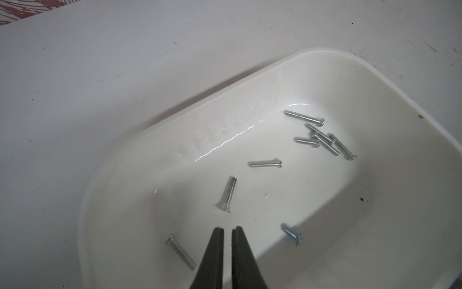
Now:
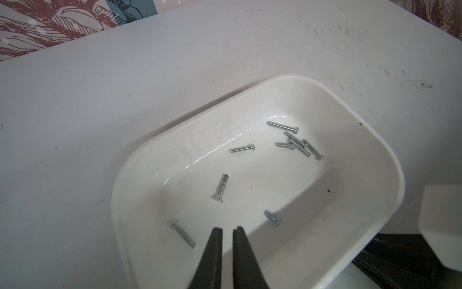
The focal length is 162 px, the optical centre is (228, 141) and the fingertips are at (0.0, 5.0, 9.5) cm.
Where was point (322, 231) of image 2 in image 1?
[353, 251]
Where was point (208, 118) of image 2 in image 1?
[212, 107]
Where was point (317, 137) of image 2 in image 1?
[348, 131]
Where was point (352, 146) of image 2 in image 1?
[401, 145]
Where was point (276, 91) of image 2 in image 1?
[299, 72]
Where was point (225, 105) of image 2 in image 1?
[234, 90]
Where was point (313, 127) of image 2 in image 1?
[344, 118]
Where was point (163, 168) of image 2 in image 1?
[155, 169]
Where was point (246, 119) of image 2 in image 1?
[258, 108]
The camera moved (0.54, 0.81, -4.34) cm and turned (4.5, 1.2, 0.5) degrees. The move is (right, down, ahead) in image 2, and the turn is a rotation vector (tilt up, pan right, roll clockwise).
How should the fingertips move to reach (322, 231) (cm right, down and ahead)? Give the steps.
Match in image 1: (353, 251)
Lens distortion: small
Without the rotation = (353, 251) rotated by (-4.5, -1.2, -0.5) degrees = (356, 267)
Shift in y = 267 - 231 = 36 px
Pixels from centre = 267 - 141 = 126 px
Depth = (focal length * move down - pixels from centre * move ahead) / shift = (162 * 0.81 - 126 * (-4.34)) / 36 = (131.22 - (-546.84)) / 36 = 678.06 / 36 = 18.8 cm
Right of the camera ≈ 10.9 cm
Down from the camera ≈ 9.8 cm
Offset = (right, down, depth) - fingertips = (10.9, 9.8, 18.8) - (0.0, 5.0, 9.5) = (10.9, 4.8, 9.3) cm
Between the fingers? no
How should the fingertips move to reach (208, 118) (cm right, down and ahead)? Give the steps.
Match in image 1: (212, 107)
Lens distortion: small
Without the rotation = (212, 107) rotated by (-4.5, -1.2, -0.5) degrees = (209, 120)
Shift in y = 120 - 118 = 2 px, too small to triangulate
Estimated depth ≈ 18.2 cm
Right of the camera = (x - centre x) * depth / focal length = (208 - 228) * 18.2 / 162 = -2.2 cm
Down from the camera = (y - centre y) * depth / focal length = (118 - 141) * 18.2 / 162 = -2.6 cm
Offset = (right, down, depth) - fingertips = (-2.2, -2.6, 18.2) - (0.0, 5.0, 9.5) = (-2.2, -7.6, 8.7) cm
Between the fingers? no
